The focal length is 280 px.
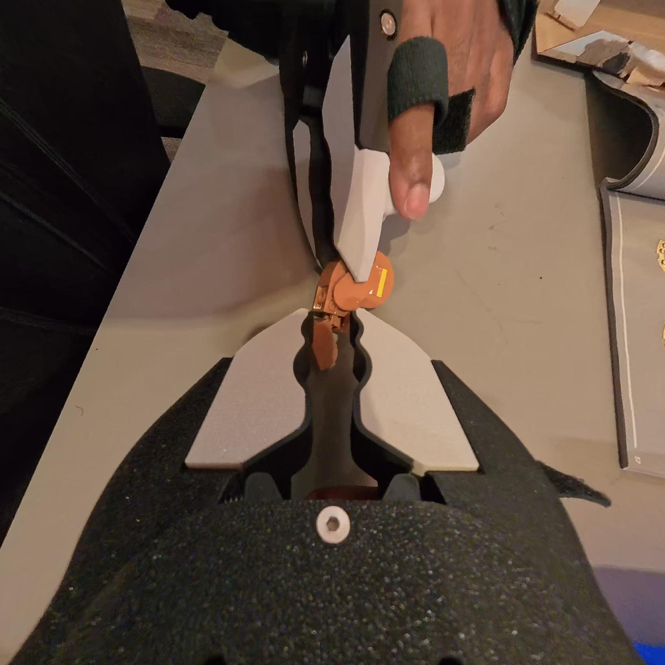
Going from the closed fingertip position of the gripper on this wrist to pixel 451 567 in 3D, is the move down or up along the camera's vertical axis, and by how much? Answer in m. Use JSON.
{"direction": "down", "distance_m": 0.047}

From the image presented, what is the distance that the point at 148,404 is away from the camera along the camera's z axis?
0.490ft

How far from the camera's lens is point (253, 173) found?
0.635 feet

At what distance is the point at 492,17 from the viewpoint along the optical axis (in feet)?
0.419

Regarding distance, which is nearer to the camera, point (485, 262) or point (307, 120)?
point (307, 120)

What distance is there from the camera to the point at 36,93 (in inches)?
4.99

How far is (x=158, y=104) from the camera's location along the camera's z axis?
0.323 meters

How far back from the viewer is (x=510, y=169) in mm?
206

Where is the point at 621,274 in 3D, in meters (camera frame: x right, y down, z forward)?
(0.188, -0.038, 0.182)

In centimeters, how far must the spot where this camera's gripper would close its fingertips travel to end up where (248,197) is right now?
10.8

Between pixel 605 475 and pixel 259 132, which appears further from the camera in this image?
pixel 259 132

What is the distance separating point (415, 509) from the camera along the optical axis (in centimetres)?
5.2

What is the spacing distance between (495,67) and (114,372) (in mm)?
253

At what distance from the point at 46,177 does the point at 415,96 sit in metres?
0.171

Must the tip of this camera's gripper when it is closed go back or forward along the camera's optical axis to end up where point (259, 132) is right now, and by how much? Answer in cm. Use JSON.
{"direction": "forward", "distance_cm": 5.9}

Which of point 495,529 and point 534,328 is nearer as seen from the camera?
point 495,529

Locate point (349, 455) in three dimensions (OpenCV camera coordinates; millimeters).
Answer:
(9, 65, 148)

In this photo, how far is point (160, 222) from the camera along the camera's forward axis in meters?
0.179

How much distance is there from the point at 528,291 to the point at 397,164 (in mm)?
125

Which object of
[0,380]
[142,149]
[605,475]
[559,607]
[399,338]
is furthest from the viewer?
[142,149]

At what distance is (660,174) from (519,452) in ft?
0.765

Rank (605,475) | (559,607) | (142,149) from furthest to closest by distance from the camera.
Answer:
(142,149)
(605,475)
(559,607)

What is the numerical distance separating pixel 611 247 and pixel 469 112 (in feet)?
0.478

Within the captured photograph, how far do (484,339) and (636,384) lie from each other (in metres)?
0.090

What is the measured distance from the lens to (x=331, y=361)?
0.149 metres

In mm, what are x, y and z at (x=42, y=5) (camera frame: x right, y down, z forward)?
(-131, -148, 126)

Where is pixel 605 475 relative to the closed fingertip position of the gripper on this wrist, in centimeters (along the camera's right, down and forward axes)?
(14.9, 8.7, 0.8)
